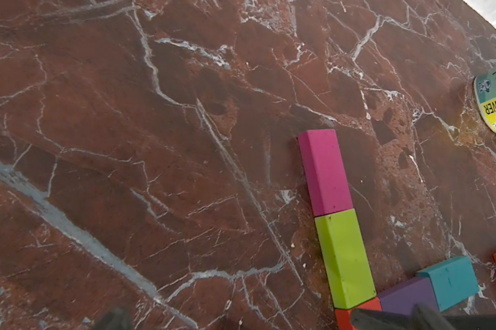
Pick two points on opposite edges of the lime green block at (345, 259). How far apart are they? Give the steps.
Physical size ≈ 3.1 cm
Endpoints: (325, 264), (366, 255)
Apparent size = √((366 - 325)² + (264 - 255)²) = 42 px
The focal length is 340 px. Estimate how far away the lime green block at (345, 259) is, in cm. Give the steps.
Distance from the camera = focal length · physical size / apparent size = 340 · 3.1 / 42 = 25.1 cm
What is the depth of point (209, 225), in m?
0.213
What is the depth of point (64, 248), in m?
0.173
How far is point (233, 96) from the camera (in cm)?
25.0
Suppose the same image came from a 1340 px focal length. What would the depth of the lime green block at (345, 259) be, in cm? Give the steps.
Distance from the camera = focal length · physical size / apparent size = 1340 · 3.1 / 42 = 98.9 cm
